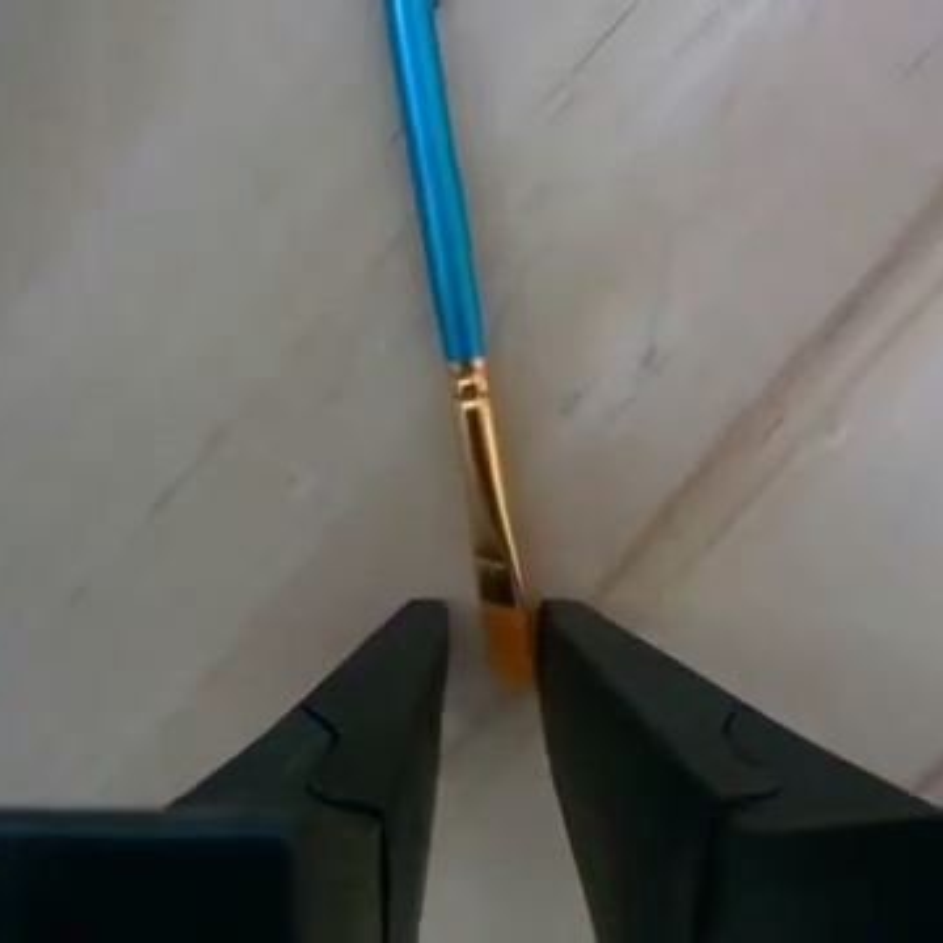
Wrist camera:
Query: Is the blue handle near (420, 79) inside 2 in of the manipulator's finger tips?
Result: no
